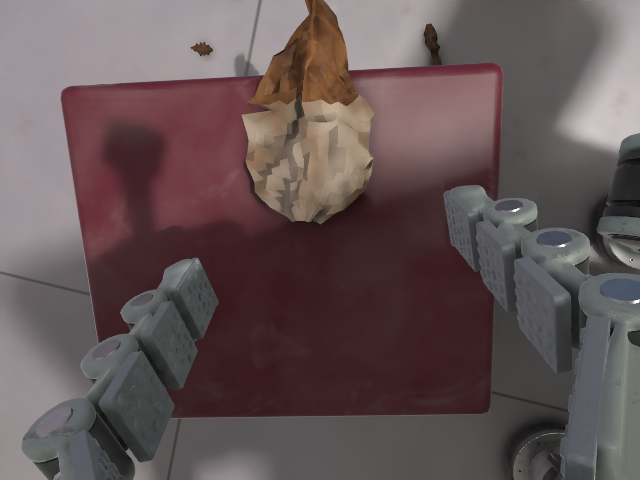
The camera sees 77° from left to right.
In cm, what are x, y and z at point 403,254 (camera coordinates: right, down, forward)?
(5.0, 0.9, 24.3)

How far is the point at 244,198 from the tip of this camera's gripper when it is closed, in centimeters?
10.8

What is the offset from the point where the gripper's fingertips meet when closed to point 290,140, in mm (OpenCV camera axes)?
(-18, -62, 69)

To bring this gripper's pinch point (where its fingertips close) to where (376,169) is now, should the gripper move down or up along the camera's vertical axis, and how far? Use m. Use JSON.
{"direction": "up", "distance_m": 0.049}

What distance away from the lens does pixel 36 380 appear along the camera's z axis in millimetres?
472

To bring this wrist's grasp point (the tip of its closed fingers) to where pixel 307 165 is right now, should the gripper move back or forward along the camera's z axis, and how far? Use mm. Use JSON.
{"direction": "forward", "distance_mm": 59}

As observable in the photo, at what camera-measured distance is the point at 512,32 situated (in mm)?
382

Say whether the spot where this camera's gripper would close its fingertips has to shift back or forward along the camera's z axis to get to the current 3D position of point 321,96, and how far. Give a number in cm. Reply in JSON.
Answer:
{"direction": "forward", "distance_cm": 6.0}

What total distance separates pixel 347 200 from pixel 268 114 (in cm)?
7.2

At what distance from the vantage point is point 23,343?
464 mm

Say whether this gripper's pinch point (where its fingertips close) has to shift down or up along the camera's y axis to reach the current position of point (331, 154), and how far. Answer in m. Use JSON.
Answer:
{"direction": "up", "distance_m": 0.052}

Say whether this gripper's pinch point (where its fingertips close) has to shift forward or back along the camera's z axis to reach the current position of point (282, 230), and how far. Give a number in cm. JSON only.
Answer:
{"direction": "forward", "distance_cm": 9.4}

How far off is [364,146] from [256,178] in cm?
6.2

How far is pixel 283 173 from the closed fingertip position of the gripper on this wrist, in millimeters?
84

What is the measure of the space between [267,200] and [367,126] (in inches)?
2.75

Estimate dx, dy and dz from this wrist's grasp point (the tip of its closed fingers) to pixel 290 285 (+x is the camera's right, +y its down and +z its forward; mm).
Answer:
(-20, 20, 100)

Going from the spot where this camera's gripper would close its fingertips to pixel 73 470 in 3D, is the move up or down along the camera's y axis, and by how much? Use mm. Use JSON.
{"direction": "down", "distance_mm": 37}

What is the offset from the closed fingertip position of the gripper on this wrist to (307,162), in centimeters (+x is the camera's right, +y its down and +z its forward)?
(-0.8, -4.8, 6.0)

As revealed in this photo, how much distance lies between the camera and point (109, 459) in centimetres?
8.9

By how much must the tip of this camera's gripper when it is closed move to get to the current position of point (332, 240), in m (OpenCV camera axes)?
(0.006, -0.007, 0.094)
